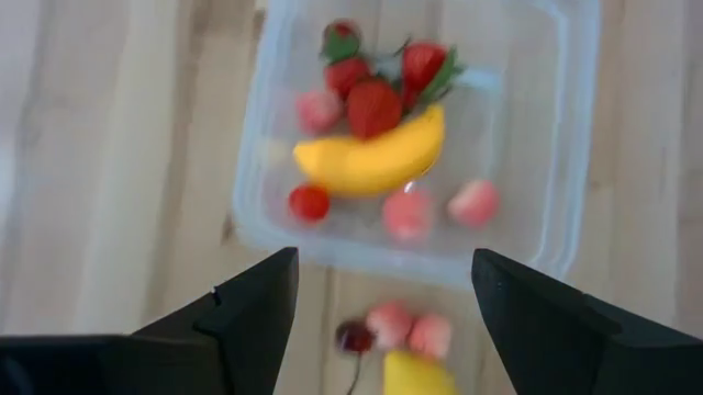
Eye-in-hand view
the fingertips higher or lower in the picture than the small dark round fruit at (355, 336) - Higher
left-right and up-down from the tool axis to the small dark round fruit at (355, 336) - 1 cm left; 9 cm down
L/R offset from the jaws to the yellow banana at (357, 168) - 1 cm left
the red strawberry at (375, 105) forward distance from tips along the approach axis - 12 cm
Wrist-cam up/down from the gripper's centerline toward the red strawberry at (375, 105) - Up
